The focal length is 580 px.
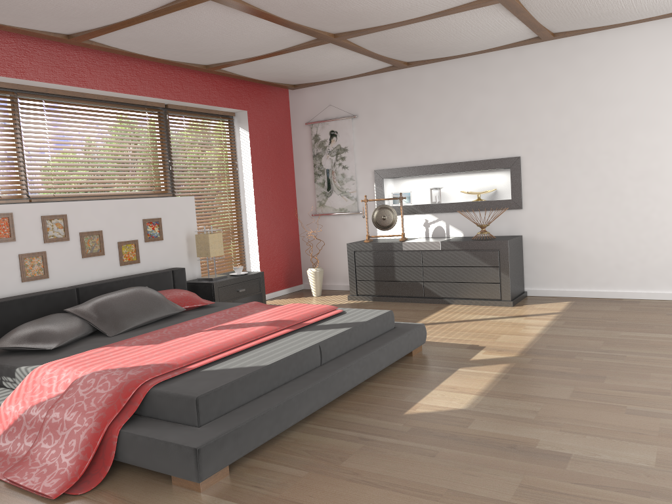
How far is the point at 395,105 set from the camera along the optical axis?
6.28 m

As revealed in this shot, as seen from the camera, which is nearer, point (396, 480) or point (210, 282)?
point (396, 480)

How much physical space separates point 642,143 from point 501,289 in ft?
5.76

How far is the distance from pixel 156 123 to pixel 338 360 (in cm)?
344

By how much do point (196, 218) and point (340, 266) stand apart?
1.83 metres

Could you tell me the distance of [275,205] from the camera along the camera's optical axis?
6.75 meters

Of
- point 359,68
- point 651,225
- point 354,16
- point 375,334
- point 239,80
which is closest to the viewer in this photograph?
point 375,334

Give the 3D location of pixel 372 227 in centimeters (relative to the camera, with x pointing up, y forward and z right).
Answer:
(28, 660, 41)

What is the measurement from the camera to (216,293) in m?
5.13

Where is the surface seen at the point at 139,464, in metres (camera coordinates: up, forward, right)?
(-0.87, 2.38, -0.80)

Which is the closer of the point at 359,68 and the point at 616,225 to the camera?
the point at 616,225

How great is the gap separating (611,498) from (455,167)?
14.3ft

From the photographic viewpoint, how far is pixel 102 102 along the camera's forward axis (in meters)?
5.02

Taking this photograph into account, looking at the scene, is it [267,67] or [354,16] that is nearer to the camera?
[354,16]

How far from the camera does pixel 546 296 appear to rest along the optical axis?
5.66 m

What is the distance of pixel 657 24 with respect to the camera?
4.94m

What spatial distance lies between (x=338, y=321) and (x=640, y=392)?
173 centimetres

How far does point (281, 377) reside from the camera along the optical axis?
288 centimetres

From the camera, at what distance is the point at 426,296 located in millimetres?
5758

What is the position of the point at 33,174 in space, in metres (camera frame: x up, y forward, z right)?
(0.59, 4.46, -2.32)

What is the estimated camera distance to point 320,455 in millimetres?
2486

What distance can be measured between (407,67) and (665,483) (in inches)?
186

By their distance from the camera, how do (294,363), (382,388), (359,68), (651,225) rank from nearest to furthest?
(294,363)
(382,388)
(651,225)
(359,68)
